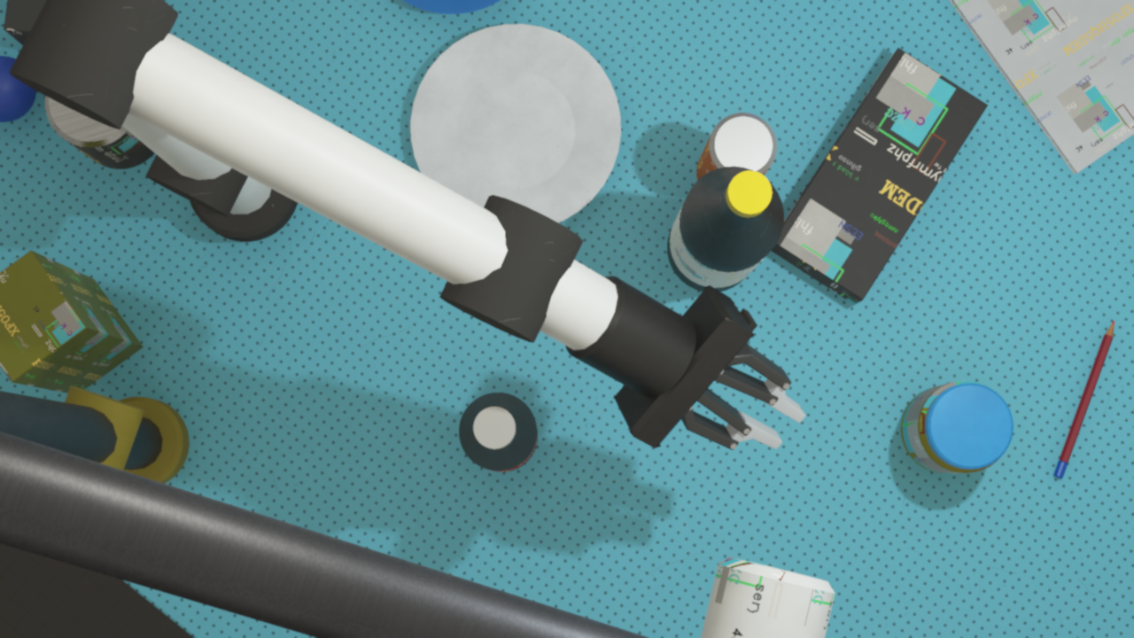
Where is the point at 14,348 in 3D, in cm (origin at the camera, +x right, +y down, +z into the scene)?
(-40.6, 2.2, 136.9)

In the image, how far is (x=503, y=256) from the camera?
1.188 m

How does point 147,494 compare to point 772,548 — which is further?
point 772,548

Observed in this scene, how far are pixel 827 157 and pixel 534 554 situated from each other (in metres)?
0.410

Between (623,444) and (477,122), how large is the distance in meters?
0.299

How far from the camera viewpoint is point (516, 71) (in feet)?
5.197

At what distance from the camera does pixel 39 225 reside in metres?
1.572

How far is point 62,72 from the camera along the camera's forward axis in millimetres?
1031

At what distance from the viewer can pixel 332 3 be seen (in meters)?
1.592

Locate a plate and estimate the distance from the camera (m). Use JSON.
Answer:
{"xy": [517, 120], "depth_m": 1.580}

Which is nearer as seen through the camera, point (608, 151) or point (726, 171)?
point (726, 171)

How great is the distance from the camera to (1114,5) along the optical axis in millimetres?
1589

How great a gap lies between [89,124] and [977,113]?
722mm

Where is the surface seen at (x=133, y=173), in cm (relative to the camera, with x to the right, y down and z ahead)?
(-36.7, -12.3, 157.7)

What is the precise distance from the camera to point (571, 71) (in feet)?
5.176

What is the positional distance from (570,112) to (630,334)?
393 millimetres

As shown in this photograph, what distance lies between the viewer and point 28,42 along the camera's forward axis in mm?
1046

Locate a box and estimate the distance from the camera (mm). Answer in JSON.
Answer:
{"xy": [58, 326], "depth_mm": 1371}

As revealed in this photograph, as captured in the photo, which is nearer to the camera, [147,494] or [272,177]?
[147,494]
